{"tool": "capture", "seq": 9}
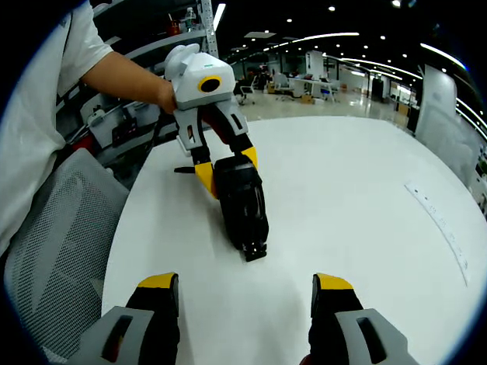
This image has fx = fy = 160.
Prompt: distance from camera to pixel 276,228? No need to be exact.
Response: About 21 centimetres

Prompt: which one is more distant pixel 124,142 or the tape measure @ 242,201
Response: Pixel 124,142

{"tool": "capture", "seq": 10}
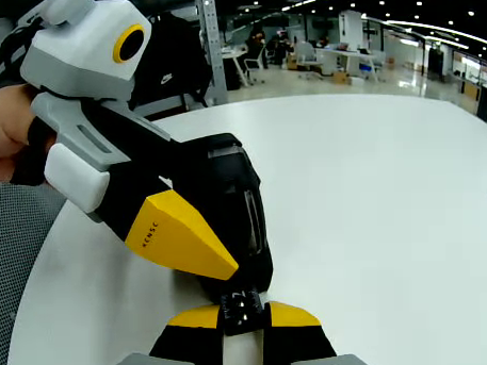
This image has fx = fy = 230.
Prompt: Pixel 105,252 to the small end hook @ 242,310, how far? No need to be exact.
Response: About 15 centimetres

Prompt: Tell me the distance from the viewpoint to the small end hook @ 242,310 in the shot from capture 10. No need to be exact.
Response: About 11 centimetres

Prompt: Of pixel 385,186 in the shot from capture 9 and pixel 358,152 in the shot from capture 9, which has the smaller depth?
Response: Pixel 385,186 in the shot from capture 9

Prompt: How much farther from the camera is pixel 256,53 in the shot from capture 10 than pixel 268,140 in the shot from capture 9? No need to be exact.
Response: 445 centimetres

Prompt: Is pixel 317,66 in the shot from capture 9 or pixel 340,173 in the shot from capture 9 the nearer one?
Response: Pixel 340,173 in the shot from capture 9

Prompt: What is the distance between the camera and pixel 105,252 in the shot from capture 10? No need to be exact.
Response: About 18 centimetres

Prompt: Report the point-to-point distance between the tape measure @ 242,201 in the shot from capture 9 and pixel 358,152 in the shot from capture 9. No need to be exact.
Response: About 36 centimetres

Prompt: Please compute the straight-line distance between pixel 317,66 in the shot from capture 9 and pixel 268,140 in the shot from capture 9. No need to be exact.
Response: About 575 centimetres

